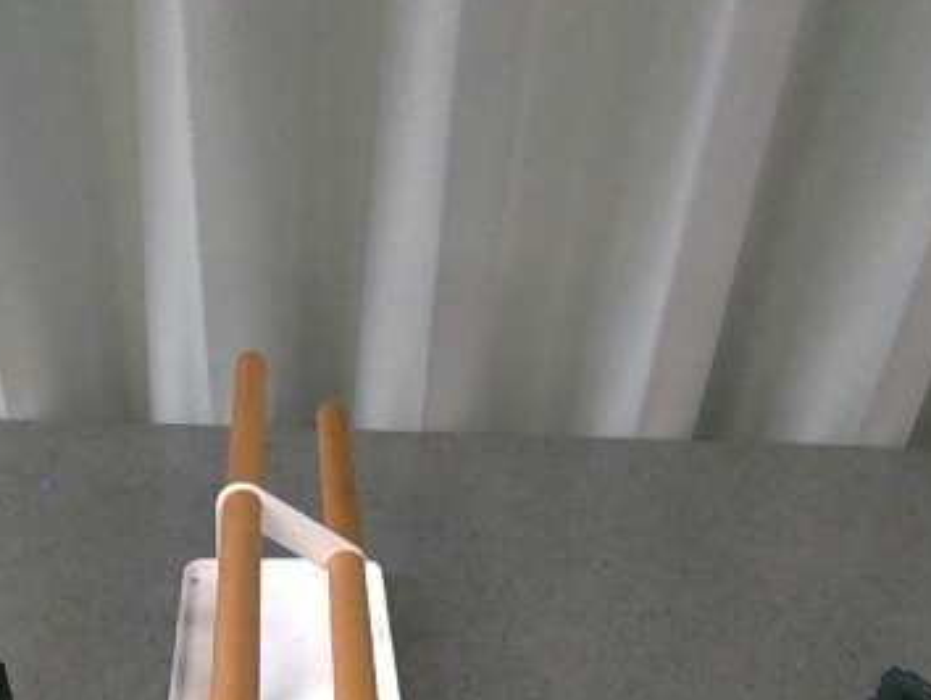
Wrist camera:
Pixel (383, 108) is 8.7 inches above the table.
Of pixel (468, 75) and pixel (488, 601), pixel (488, 601) is lower.
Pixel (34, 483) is 0.0 inches above the table.
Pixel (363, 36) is 10.2 inches above the table.
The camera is 13.4 inches above the table.
